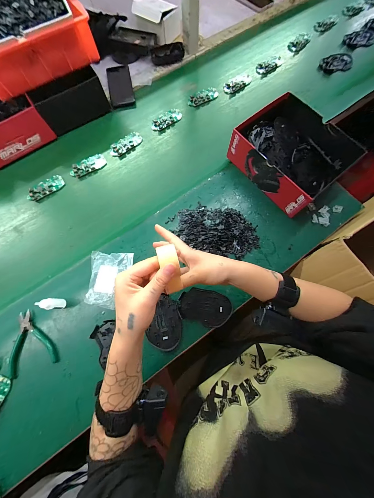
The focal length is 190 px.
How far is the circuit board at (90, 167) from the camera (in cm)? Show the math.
Opposite edges: (70, 174), (105, 159)
True span parallel to the image plane ≈ 10.6 cm
Span in pixels = √((105 − 70)² + (174 − 159)²) = 38 px
Distance from the camera = focal length × true span ÷ span in pixels = 190 × 10.6 ÷ 38 = 53.0 cm
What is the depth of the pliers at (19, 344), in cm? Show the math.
Opposite edges: (28, 309), (11, 379)
True span parallel to the image plane ≈ 14.8 cm
Span in pixels = √((28 − 11)² + (379 − 309)²) = 72 px
Distance from the camera = focal length × true span ÷ span in pixels = 190 × 14.8 ÷ 72 = 39.1 cm
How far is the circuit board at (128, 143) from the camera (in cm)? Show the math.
Opposite edges: (110, 154), (141, 135)
True span parallel to the image plane ≈ 10.3 cm
Span in pixels = √((141 − 110)² + (154 − 135)²) = 36 px
Distance from the camera = focal length × true span ÷ span in pixels = 190 × 10.3 ÷ 36 = 54.4 cm
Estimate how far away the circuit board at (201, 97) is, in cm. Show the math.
Opposite edges: (188, 105), (217, 91)
True span parallel to the image plane ≈ 9.9 cm
Span in pixels = √((217 − 188)² + (105 − 91)²) = 32 px
Distance from the camera = focal length × true span ÷ span in pixels = 190 × 9.9 ÷ 32 = 58.8 cm
